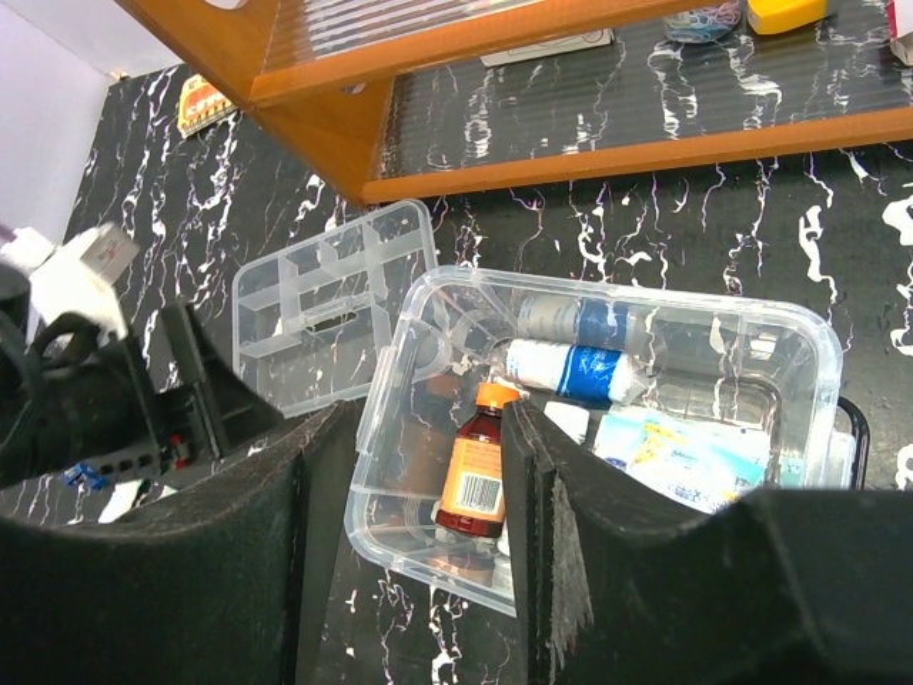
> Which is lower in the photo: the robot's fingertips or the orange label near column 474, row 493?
the orange label near column 474, row 493
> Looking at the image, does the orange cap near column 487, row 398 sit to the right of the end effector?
yes
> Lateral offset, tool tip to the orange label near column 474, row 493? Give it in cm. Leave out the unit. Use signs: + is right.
+2.0
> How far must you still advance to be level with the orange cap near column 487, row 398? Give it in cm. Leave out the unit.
13.1
